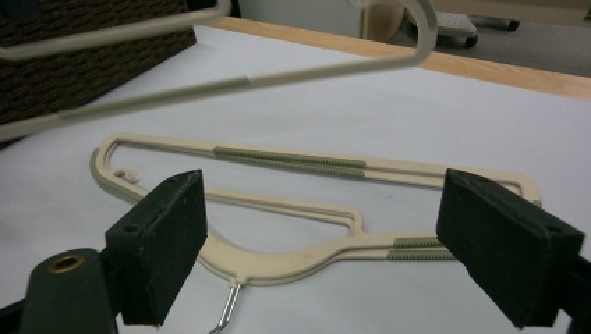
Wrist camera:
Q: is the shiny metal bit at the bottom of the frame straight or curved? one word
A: Curved
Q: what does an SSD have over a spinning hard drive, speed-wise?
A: Faster reads and writes
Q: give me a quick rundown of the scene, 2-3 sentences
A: A cream clothes hanger with grey-green grip strips lies on a white surface between two dark gripper fingers. Part of another similar hanger shows above it, with a dark brown woven item at the upper left. A wooden edge and some grey floor are visible at the back.
Q: Tell me how far into the scene point (x=155, y=287) sits, measured from the camera. Use cm. A rough figure will do. Don't use digits.
A: Seven centimetres
Q: Point (x=342, y=174) or point (x=49, y=297), farther from camera?
A: Point (x=342, y=174)
Q: What's the z-distance of the brown woven basket at pixel (x=89, y=63) from the camera in cm? A rough figure will do. Don't use digits.
A: Thirty-nine centimetres
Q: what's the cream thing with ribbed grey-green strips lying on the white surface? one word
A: Hanger
